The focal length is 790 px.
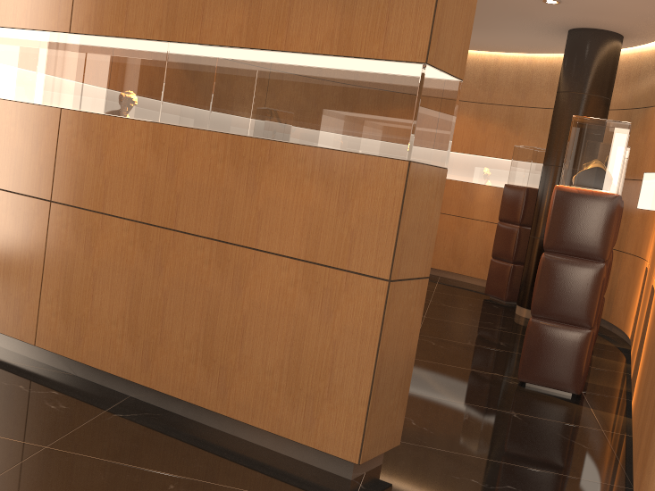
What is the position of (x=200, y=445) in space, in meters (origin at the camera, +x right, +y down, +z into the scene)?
(-0.59, 0.93, 3.69)

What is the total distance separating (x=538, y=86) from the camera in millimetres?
10846

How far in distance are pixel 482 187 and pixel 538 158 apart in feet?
5.42

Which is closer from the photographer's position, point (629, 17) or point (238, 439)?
point (238, 439)

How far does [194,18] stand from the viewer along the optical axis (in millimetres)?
3926

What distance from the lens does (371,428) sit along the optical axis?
11.4 feet

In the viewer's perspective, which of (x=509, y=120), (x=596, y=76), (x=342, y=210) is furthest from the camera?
(x=509, y=120)

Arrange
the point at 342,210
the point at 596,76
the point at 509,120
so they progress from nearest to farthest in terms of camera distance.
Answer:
the point at 342,210, the point at 596,76, the point at 509,120

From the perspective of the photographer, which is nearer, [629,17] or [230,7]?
[230,7]

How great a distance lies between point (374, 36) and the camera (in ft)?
11.2

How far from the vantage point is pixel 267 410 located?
3.71 m

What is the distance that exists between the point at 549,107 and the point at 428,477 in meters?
8.00

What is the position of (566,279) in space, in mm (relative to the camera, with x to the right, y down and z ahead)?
(1709, 246, 5607)

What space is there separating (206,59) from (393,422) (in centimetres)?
196

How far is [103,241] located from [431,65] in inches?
79.3

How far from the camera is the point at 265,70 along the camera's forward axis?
3.71 meters

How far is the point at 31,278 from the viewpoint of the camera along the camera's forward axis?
180 inches

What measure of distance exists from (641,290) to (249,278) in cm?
543

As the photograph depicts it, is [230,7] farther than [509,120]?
No

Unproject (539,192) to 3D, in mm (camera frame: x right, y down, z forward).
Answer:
(2457, -617, 9124)

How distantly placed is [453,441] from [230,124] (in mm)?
2067

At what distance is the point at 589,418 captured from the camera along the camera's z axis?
17.0 feet

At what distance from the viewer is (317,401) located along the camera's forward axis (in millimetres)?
3568
